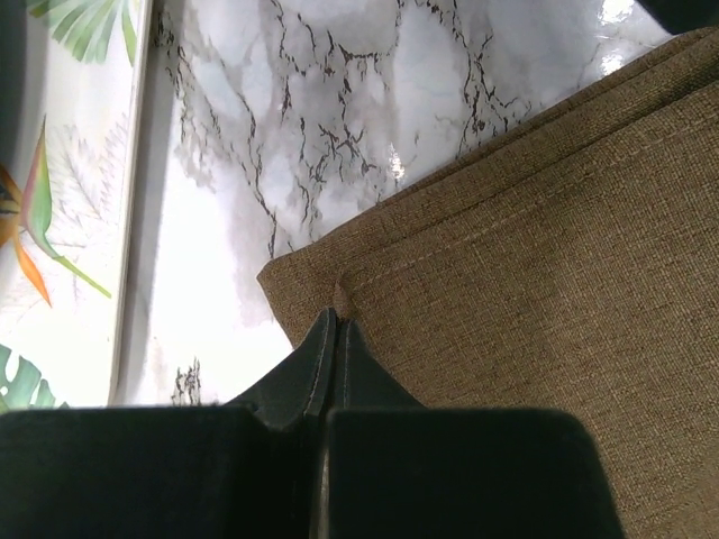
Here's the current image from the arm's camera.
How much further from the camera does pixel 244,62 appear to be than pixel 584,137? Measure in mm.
about 23mm
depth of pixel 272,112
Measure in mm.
about 169mm
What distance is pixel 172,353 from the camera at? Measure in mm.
about 185mm
